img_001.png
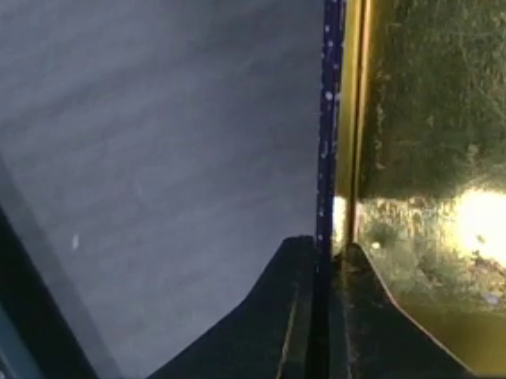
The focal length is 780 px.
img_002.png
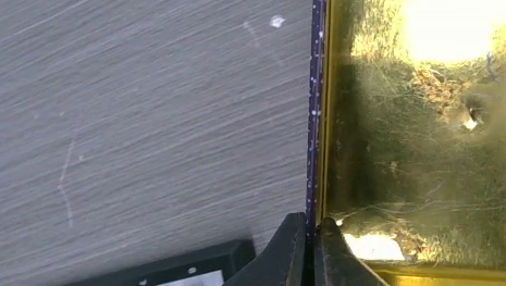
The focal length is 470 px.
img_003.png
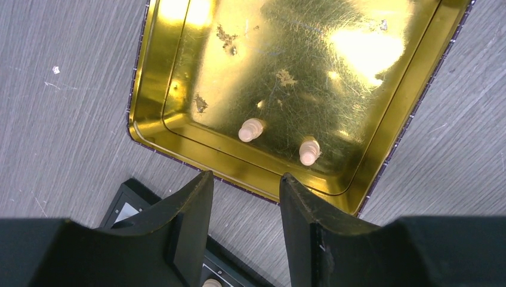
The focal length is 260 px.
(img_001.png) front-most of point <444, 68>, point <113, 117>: point <444, 68>
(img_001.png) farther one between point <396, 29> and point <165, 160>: point <165, 160>
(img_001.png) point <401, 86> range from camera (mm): 155
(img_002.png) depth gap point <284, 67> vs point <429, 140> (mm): 122
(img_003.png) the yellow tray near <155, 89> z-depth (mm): 194
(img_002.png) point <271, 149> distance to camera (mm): 269
